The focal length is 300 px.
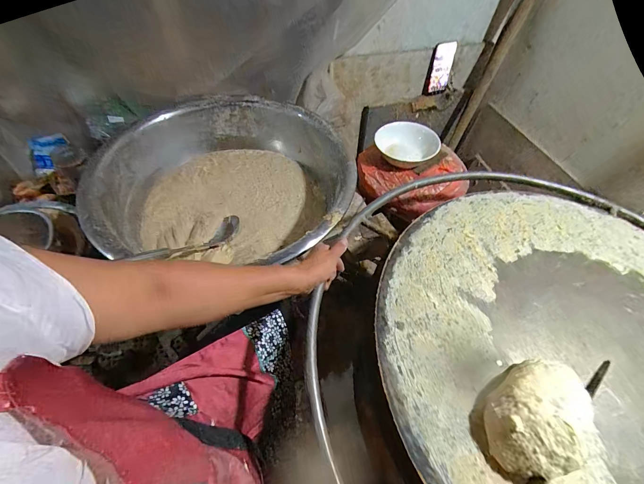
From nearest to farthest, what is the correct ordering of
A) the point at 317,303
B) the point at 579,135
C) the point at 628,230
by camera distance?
the point at 317,303 < the point at 628,230 < the point at 579,135

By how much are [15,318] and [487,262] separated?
1.905 feet

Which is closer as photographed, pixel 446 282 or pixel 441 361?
pixel 441 361

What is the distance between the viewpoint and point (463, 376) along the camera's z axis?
408 millimetres

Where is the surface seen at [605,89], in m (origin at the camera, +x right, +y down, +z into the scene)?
(0.810, -0.436, 0.855)

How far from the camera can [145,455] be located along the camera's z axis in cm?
18.3

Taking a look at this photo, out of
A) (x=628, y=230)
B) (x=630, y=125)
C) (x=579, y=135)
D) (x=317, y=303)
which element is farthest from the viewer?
(x=579, y=135)

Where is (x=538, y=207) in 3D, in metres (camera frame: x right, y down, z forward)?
(0.436, -0.070, 0.603)

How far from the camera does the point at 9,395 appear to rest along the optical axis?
162 mm

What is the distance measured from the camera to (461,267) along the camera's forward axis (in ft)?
1.665

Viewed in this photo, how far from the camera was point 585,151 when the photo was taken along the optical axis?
2.859ft

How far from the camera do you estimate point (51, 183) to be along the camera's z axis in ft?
2.741

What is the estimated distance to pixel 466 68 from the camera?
1.050 m

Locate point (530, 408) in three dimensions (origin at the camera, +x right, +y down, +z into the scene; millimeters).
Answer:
(236, 188, 338)

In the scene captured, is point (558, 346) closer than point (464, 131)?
Yes

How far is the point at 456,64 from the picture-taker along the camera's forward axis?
1.032 meters

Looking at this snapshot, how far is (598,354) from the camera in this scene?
0.430 meters

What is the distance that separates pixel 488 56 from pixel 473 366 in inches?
42.49

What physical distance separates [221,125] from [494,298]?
2.795ft

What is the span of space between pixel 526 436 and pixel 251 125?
3.041 feet

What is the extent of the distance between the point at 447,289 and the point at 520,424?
19.7 cm

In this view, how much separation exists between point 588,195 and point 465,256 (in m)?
0.409

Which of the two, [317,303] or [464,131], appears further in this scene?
[464,131]
